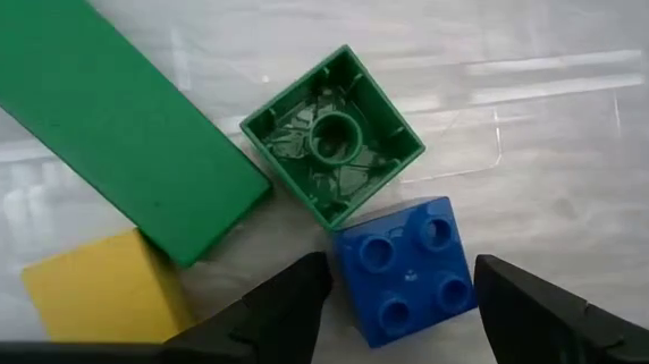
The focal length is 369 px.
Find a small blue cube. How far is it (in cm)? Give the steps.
Location: (406, 270)
Endpoints: (348, 291), (462, 251)
Size in pixels = √((462 − 348)² + (291 − 251)²) = 121 px
Actual size ≈ 3.2 cm
Depth = focal length × actual size / size in pixels = 369 × 3.2 / 121 = 9.8 cm
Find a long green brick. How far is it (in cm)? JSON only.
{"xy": [112, 125], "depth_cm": 8.1}
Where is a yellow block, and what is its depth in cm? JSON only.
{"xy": [99, 297], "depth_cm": 8.3}
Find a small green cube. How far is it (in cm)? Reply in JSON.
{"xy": [332, 134], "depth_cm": 9.6}
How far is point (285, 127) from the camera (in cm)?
9.8
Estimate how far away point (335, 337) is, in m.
0.112
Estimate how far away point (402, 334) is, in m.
0.091
